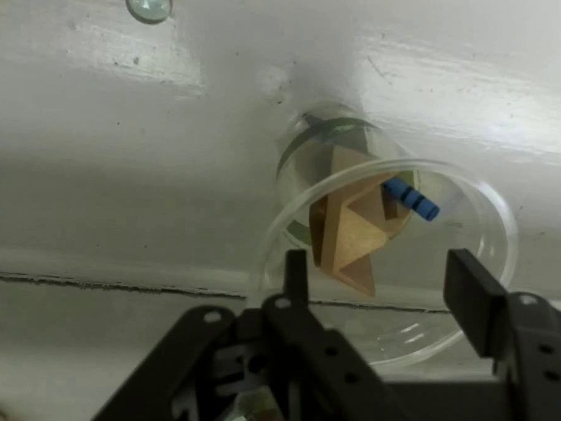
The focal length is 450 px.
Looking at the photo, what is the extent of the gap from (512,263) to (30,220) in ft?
0.987

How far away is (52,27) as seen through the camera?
203 millimetres

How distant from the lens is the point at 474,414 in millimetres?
85

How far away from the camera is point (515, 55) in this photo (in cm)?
23.2

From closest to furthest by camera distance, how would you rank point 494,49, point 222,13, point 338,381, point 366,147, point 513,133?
point 338,381
point 366,147
point 222,13
point 494,49
point 513,133

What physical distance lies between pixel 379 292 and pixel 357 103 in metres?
0.140

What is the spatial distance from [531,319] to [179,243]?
0.671 feet

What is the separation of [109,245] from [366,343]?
0.196 meters

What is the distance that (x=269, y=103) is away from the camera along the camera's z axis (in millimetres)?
232

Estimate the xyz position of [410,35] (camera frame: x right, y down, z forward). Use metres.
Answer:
(0.063, -0.085, 0.220)

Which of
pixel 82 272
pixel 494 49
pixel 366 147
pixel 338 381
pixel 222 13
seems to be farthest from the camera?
pixel 82 272

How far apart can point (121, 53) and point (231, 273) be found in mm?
144

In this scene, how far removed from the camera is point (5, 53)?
20.7 centimetres

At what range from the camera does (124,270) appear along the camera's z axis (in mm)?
281

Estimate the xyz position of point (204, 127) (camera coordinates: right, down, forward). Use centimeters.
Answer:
(-3.9, -4.3, 23.6)

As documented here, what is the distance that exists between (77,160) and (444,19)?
0.196m

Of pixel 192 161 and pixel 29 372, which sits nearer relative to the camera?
pixel 192 161

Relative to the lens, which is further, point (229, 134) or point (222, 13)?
point (229, 134)

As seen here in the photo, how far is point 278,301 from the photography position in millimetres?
125

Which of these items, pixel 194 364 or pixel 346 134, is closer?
pixel 194 364

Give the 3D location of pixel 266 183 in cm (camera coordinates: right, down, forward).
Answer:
(-0.8, -1.5, 25.8)

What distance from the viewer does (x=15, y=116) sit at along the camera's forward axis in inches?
8.79

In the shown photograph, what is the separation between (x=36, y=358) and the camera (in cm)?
31.4
